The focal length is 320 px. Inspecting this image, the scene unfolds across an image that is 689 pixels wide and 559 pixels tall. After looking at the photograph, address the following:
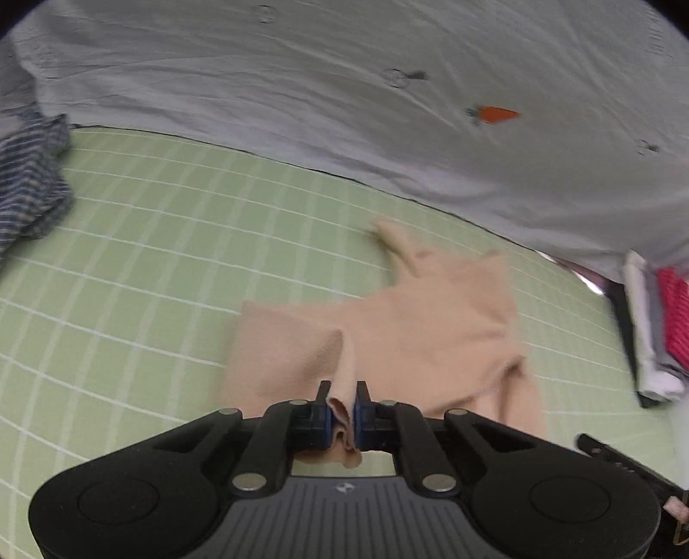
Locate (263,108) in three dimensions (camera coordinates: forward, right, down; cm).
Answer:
(35.9, -10.8, -27.7)

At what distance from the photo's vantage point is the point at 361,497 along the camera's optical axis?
5.7cm

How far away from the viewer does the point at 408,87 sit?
1.072 ft

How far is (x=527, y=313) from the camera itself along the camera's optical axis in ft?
1.303

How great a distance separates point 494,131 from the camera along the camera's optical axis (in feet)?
1.175

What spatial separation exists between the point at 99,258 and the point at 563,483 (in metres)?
0.324

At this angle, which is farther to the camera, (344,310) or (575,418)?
(575,418)

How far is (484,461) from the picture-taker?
6.5cm

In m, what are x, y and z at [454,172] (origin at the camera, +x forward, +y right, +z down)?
(0.428, 0.167, -0.213)

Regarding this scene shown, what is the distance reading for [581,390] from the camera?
14.18 inches

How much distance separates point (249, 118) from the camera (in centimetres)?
36.2

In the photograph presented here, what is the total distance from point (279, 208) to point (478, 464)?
1.040 ft

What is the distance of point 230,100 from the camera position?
34.6cm

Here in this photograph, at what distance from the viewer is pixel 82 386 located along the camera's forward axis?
0.166 meters

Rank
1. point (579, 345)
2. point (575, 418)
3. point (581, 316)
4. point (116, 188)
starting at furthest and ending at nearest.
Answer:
1. point (581, 316)
2. point (579, 345)
3. point (575, 418)
4. point (116, 188)

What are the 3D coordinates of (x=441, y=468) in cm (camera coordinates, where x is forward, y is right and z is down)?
(6.4, 2.2, 3.5)

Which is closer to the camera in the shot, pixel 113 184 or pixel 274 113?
pixel 113 184

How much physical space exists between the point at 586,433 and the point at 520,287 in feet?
0.775

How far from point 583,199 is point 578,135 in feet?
0.464

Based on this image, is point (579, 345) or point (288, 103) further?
point (579, 345)

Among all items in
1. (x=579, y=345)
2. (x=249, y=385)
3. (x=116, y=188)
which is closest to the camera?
(x=249, y=385)

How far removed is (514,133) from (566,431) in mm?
403

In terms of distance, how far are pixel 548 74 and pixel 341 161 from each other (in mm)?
316
